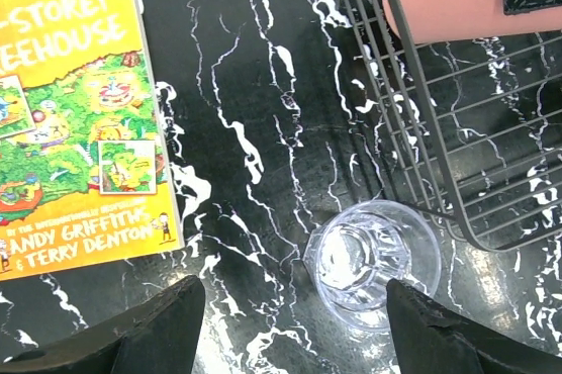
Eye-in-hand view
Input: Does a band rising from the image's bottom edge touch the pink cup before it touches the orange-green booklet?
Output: No
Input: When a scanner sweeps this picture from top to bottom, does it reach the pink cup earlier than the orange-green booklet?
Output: Yes
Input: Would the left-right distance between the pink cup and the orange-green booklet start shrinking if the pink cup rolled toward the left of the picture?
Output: Yes
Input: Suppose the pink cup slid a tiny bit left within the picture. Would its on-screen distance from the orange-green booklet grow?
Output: No
